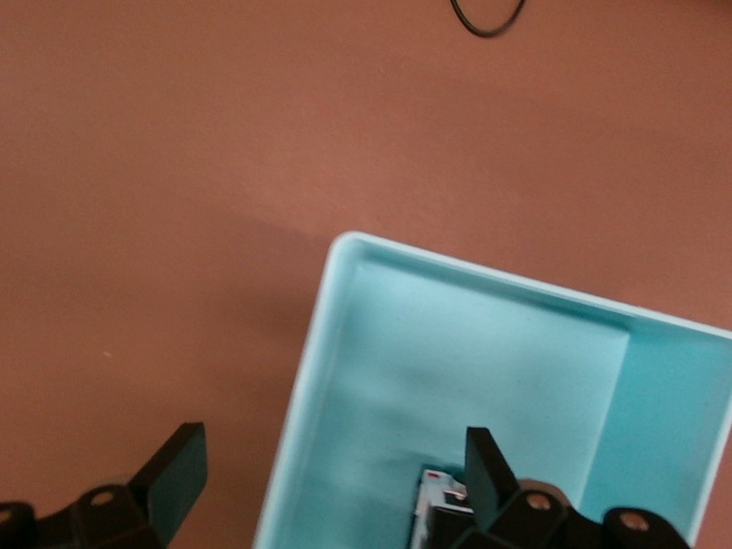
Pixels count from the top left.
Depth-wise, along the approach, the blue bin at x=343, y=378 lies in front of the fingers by 185 millimeters.
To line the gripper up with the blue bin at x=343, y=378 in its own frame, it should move 8 millimeters left and 43 millimeters down.
